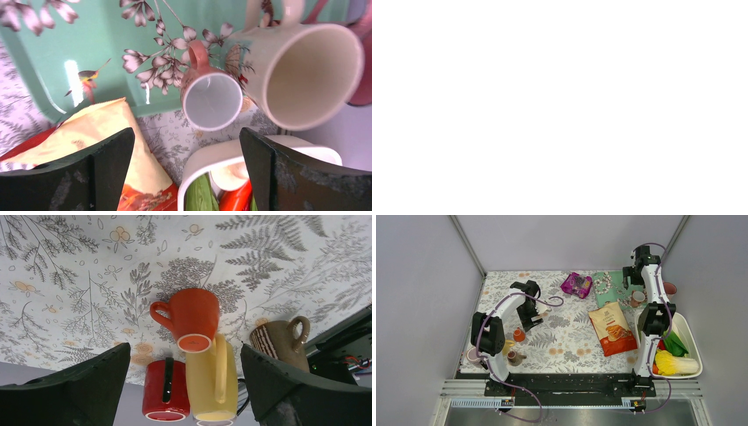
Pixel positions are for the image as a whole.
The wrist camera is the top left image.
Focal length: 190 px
Robot, how far forward along the gripper's pointing direction is the cream mug at (x=307, y=70) from your fingertips in centimetres? Reply in plain English.
The fingertips would draw even with the cream mug at (x=307, y=70) after a forward move of 7.1cm.
How should I move, left or right, to get my gripper in line with the cream mug at (x=307, y=70)? Reply in plain English.
With the gripper as reference, the cream mug at (x=307, y=70) sits to the right.
